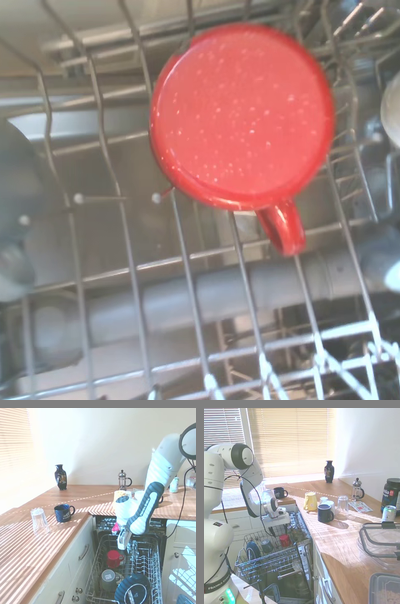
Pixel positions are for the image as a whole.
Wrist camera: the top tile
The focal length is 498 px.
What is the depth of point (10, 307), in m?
0.304
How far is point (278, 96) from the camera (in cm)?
21.9
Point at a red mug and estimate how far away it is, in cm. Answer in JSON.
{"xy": [242, 108], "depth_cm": 21.9}
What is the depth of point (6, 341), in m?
0.302
